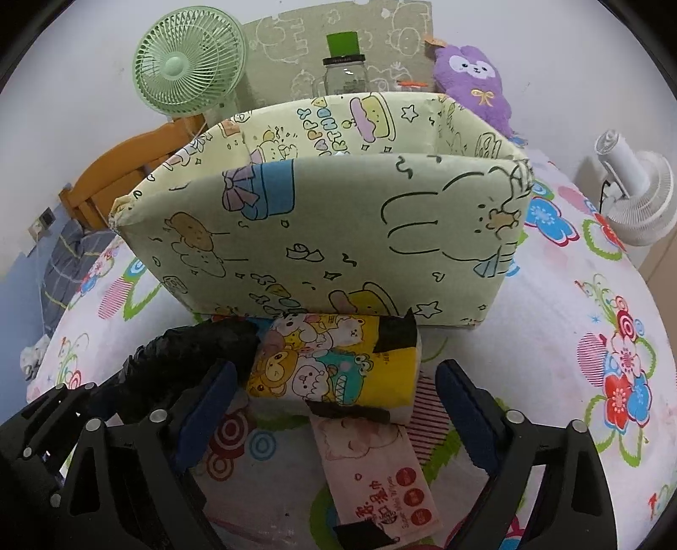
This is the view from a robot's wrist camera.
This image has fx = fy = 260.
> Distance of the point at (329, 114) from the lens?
17.8 cm.
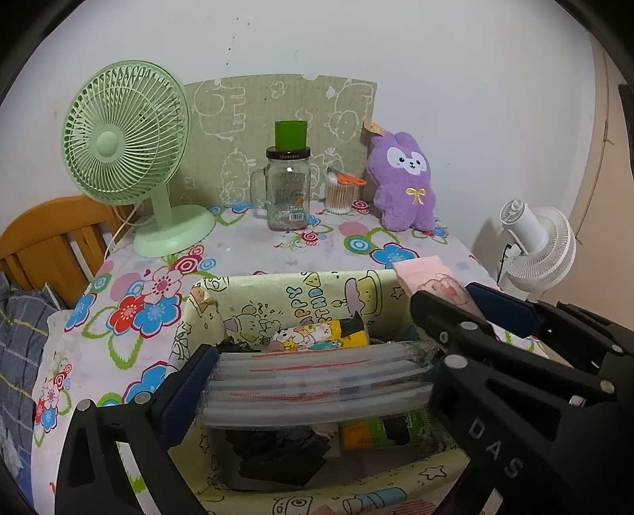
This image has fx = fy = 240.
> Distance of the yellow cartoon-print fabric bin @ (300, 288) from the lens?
17.9 cm.
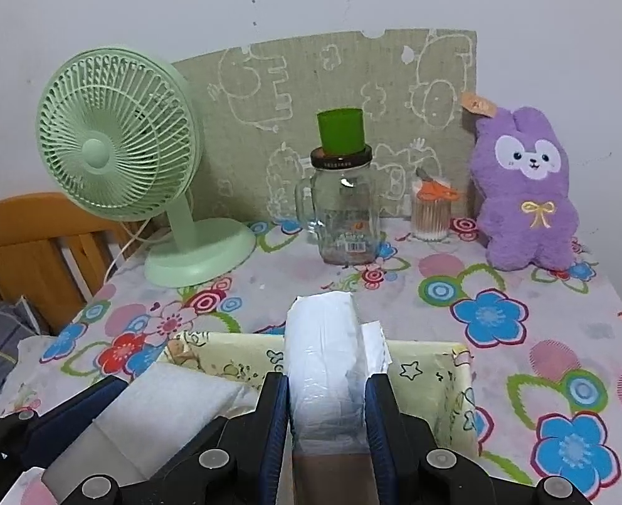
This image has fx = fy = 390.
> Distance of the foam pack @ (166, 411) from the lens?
12.0 cm.
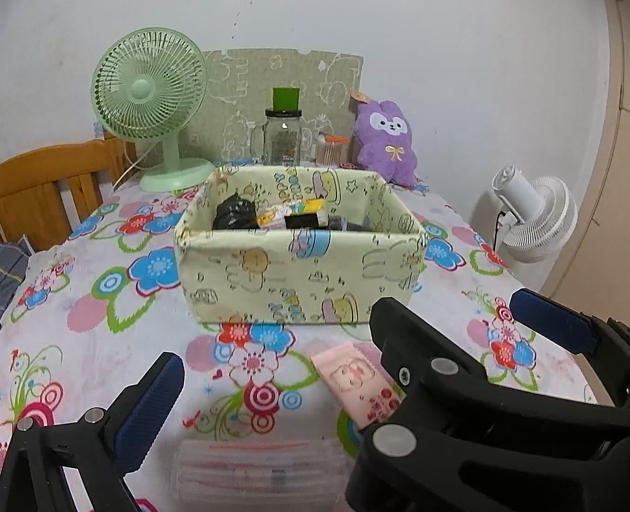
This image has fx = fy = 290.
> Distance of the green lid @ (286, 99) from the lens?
48.7 cm.
